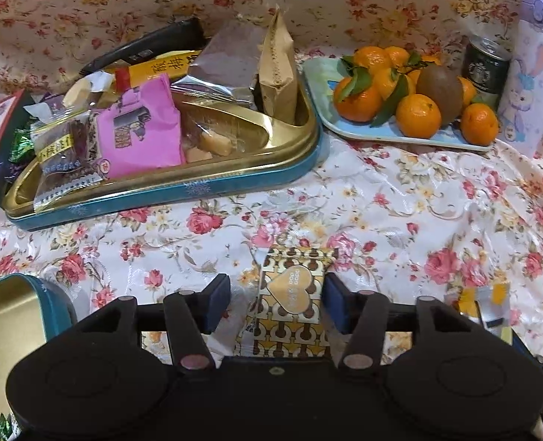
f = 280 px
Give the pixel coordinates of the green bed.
no green bed in view
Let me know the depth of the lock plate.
no lock plate visible
Would you say the floral cloth at x=386, y=204 or the surface at x=261, y=352 is farther from the camera?
the floral cloth at x=386, y=204
quick q: the surface at x=181, y=314 farther from cam than the surface at x=382, y=84?
no
Find a gold-and-brown heart-print snack packet. Give the pixel, then the depth in millimeters.
x=293, y=308, 142 mm
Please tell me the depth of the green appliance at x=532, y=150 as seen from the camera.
not in view
